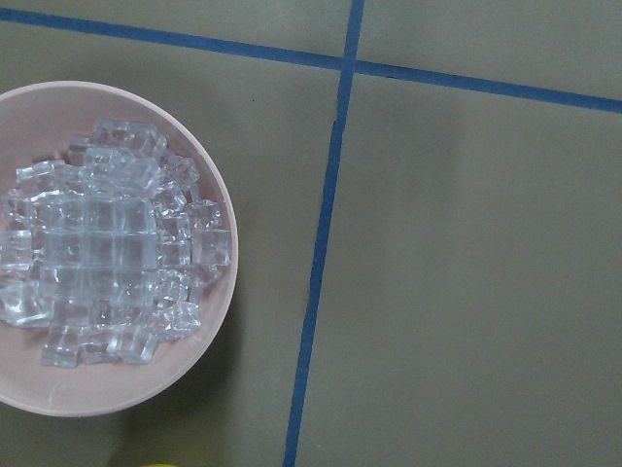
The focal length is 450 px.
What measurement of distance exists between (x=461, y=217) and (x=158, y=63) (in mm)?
274

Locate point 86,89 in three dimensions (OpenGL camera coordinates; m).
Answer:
(-0.134, 0.085, -0.266)

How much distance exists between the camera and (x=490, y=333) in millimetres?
372

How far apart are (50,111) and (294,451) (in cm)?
31.3

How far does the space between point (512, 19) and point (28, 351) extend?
17.44 inches

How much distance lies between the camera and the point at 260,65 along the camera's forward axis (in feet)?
1.19

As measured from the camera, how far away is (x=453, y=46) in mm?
364

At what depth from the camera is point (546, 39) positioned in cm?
36.4

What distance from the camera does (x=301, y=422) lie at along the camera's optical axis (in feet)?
1.22

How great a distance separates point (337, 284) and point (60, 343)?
20.6cm

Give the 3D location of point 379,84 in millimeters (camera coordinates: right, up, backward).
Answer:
(54, 120, -364)

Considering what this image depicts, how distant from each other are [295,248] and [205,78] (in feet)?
0.51

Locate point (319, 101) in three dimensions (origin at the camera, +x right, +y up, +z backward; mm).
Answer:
(6, 105, -364)

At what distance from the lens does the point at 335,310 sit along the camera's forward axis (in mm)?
370

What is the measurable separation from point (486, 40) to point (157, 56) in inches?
10.45

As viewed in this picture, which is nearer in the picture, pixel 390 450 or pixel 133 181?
pixel 133 181

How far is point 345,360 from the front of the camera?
371 mm

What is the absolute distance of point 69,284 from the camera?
11.97 inches

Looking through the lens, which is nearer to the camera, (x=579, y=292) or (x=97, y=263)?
(x=97, y=263)

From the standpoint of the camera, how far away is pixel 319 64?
0.36 meters

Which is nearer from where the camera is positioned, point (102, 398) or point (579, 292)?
point (102, 398)
